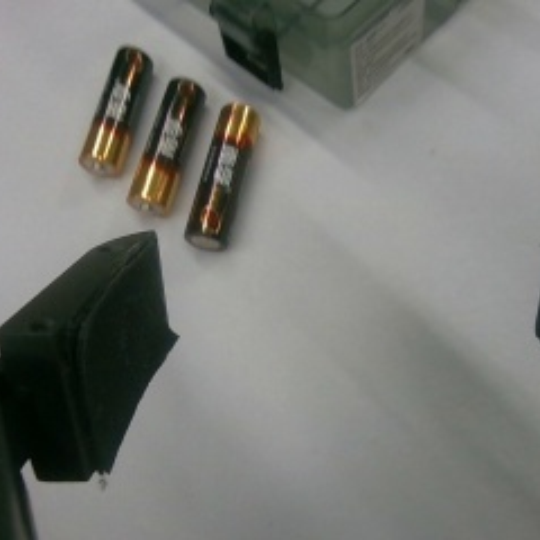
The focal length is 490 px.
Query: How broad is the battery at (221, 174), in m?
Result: 0.011 m
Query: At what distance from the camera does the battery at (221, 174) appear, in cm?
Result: 15.6 cm
